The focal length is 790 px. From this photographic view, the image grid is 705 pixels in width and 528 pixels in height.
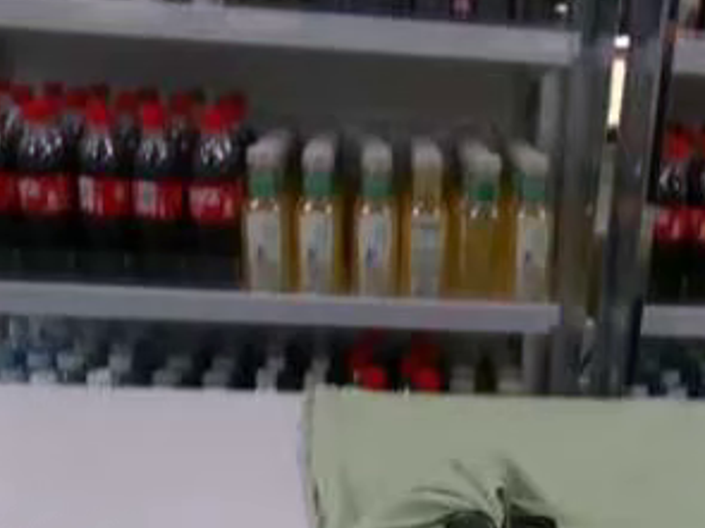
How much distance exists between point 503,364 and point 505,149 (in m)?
0.347

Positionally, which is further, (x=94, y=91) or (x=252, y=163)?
(x=94, y=91)

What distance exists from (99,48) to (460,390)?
0.798 metres

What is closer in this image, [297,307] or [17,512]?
[17,512]

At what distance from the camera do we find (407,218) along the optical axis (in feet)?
3.536

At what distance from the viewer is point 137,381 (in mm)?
1179

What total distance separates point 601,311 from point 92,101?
0.727 meters

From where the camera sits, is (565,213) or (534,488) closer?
(534,488)

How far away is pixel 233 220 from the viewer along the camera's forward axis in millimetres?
1080

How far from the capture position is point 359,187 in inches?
43.02

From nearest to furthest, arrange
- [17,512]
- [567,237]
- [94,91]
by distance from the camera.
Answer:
[17,512]
[567,237]
[94,91]

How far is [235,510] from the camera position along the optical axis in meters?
0.403

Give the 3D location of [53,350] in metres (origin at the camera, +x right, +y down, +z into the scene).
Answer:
(-0.454, 0.136, 1.270)

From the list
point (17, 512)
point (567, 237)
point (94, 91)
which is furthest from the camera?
point (94, 91)

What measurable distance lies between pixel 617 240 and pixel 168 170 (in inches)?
22.83

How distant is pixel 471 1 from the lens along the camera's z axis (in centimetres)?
105.5

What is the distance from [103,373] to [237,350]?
0.766 feet

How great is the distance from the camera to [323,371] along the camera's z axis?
47.51 inches

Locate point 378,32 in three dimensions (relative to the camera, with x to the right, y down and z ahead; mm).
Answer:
(37, -288, 1022)

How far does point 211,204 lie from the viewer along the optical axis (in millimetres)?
1072

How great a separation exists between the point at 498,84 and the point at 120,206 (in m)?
0.663

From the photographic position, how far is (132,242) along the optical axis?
1.095 metres

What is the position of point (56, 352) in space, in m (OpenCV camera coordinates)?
(-0.446, 0.138, 1.257)
